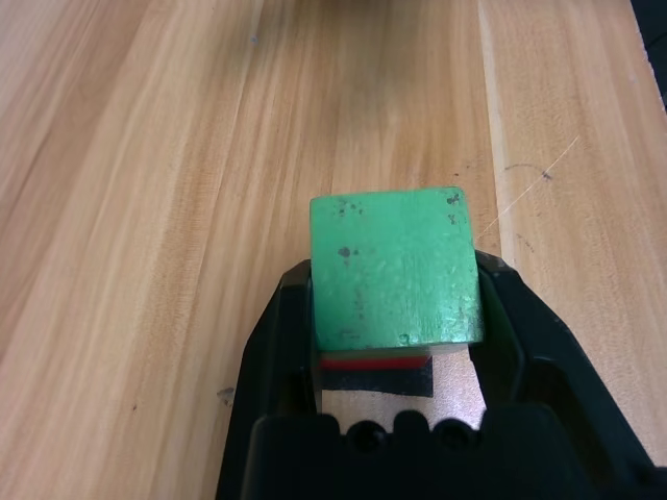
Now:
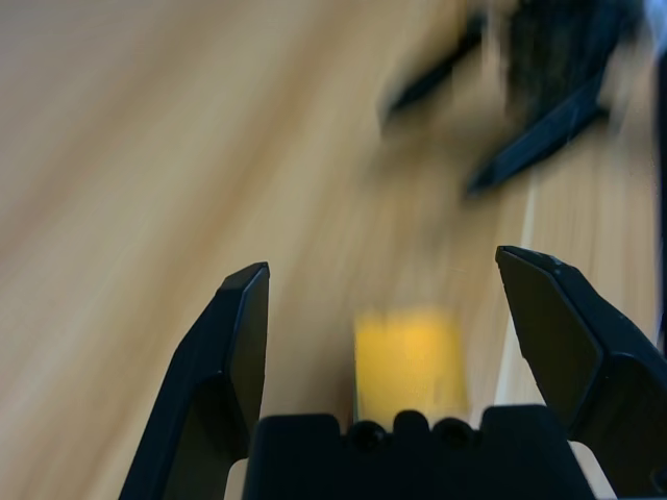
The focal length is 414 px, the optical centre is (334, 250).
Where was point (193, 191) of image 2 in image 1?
[39, 113]
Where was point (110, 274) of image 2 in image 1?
out of view
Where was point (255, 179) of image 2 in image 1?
[129, 83]
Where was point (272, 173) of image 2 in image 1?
[152, 72]
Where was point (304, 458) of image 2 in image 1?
on the gripper
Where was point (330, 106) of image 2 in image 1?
out of view
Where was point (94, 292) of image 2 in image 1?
out of view
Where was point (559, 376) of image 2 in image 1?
on the gripper
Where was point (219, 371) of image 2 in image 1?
on the gripper
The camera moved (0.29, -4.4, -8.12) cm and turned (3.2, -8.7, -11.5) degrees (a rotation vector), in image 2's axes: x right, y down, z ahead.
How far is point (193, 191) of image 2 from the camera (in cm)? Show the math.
In image 1: (39, 113)
Lens distortion: small
With the camera's turn undone = (39, 113) rotated by (-3.2, 8.7, 11.5) degrees = (156, 104)
Shift in y = 104 - 191 = -87 px
Pixels from centre = 104 - 250 = -146 px
Depth = (focal length * move down - pixels from centre * move ahead) / shift = (414 * (-4.4) - (-146) * (-8.12)) / (-87) = (-1821.6 - 1185.52) / (-87) = -3007.12 / (-87) = 34.6 cm
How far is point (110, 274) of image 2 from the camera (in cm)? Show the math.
In image 1: out of view, so can't triangulate
Depth ≈ 31.1 cm
